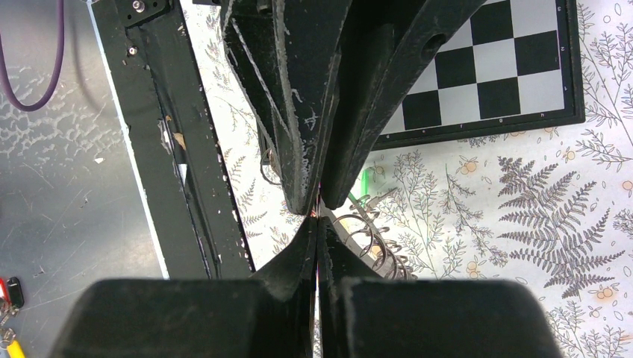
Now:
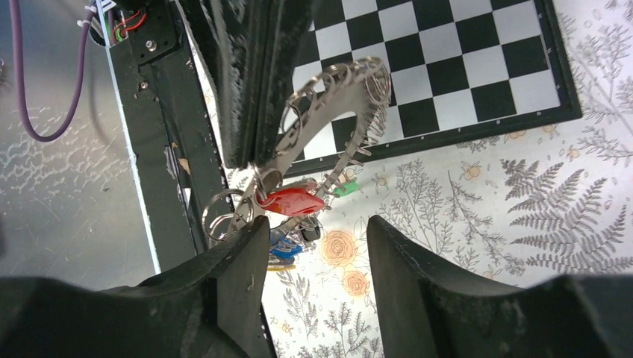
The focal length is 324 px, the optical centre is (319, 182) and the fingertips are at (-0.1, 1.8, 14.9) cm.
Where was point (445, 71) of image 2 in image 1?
[453, 63]
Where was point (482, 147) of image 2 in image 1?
[482, 142]
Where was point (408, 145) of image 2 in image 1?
[409, 138]
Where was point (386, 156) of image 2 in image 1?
[386, 147]
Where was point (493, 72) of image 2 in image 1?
[502, 68]
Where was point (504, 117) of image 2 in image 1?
[507, 116]
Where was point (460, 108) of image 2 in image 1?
[465, 103]
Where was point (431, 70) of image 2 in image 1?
[438, 60]
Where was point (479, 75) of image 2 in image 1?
[488, 70]
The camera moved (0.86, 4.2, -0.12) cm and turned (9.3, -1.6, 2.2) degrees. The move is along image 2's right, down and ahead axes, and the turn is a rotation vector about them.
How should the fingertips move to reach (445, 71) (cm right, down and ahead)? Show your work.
In image 1: (453, 63)
Lens distortion: small
Without the rotation = (453, 63) rotated by (-9.3, 1.6, -2.2) degrees = (454, 114)
Shift in y = 114 - 71 = 43 px
Pixels from centre = 114 - 182 = -68 px
Depth = (focal length * move down - pixels from centre * move ahead) / shift = (324 * 4.2 - (-68) * (-0.12)) / 43 = (1360.8 - 8.16) / 43 = 1352.64 / 43 = 31.5 cm
Right of the camera = (x - centre x) * depth / focal length = (445 - 319) * 31.5 / 324 = 12.2 cm
Down from the camera = (y - centre y) * depth / focal length = (71 - 182) * 31.5 / 324 = -10.8 cm
From the fingertips = (right, down, depth) - fingertips = (12.2, -10.8, 31.5) - (-0.1, 1.8, 14.9) = (12.3, -12.6, 16.6) cm
If I closed now, would that point be between the fingertips? no
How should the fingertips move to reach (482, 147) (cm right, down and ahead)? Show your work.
In image 1: (482, 142)
Lens distortion: small
Without the rotation = (482, 142) rotated by (-9.3, 1.6, -2.2) degrees = (491, 188)
Shift in y = 188 - 147 = 41 px
Pixels from centre = 188 - 182 = 6 px
Depth = (focal length * move down - pixels from centre * move ahead) / shift = (324 * 4.2 - 6 * (-0.12)) / 41 = (1360.8 - (-0.72)) / 41 = 1361.52 / 41 = 33.2 cm
Right of the camera = (x - centre x) * depth / focal length = (482 - 319) * 33.2 / 324 = 16.7 cm
Down from the camera = (y - centre y) * depth / focal length = (147 - 182) * 33.2 / 324 = -3.6 cm
From the fingertips = (right, down, depth) - fingertips = (16.7, -3.6, 33.2) - (-0.1, 1.8, 14.9) = (16.8, -5.4, 18.3) cm
If I closed now, would that point be between the fingertips? no
